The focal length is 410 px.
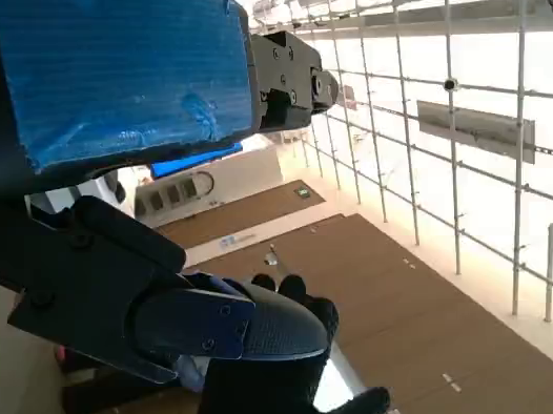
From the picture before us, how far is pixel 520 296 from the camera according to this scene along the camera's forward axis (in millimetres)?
3131

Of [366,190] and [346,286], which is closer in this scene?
[346,286]

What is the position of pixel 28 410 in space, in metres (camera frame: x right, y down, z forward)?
(-1.186, 0.975, 1.910)

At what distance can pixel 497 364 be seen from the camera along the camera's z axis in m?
2.437

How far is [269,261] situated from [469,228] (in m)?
1.753

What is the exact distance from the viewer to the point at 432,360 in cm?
252.2

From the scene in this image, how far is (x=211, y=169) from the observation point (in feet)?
15.954

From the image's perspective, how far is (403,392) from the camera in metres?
2.377

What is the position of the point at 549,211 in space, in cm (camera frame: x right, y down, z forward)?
(192.1, 3.3, 296.8)

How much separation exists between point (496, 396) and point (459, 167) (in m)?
1.873

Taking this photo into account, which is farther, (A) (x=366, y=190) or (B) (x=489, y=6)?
(A) (x=366, y=190)

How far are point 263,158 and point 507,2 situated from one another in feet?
9.719

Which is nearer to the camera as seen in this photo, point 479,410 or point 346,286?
point 479,410

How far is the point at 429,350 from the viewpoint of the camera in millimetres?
2594

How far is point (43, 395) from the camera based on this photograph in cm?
208.2

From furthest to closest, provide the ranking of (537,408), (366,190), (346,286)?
(366,190), (346,286), (537,408)

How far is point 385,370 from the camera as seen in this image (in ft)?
8.270

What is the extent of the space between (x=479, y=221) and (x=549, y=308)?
82.2cm

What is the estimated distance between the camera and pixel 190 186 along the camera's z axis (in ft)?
15.964

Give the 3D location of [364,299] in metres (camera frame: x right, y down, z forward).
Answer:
(0.646, 0.687, 3.081)

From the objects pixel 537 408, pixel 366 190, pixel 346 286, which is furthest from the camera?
pixel 366 190

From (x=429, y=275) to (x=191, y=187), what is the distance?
2.850 metres

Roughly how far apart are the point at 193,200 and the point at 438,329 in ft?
10.255
